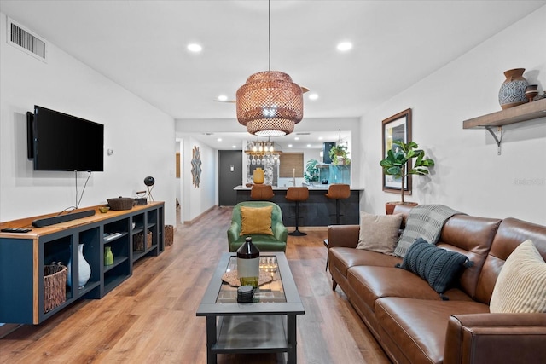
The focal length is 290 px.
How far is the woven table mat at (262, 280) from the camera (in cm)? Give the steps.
Opposite edges: (221, 278), (273, 278)
Actual span ≈ 38.0 cm
Apparent span = 273 - 221 = 52 px
Distance = focal length × actual span / apparent span = 290 × 38.0 / 52 = 211.9 cm
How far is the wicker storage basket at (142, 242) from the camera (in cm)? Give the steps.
Opposite edges: (142, 231), (142, 251)
Actual span ≈ 26.4 cm
Apparent span = 251 - 231 = 20 px
Distance = focal length × actual span / apparent span = 290 × 26.4 / 20 = 382.8 cm
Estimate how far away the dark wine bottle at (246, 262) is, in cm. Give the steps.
Opposite edges: (248, 237), (247, 285)
Actual span ≈ 33.4 cm
Apparent span = √((248 - 247)² + (285 - 237)²) = 48 px
Distance = focal length × actual span / apparent span = 290 × 33.4 / 48 = 201.8 cm
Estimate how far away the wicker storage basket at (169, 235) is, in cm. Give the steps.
Opposite edges: (169, 224), (169, 246)
Actual span ≈ 37.3 cm
Apparent span = 246 - 224 = 22 px
Distance = focal length × actual span / apparent span = 290 × 37.3 / 22 = 491.7 cm
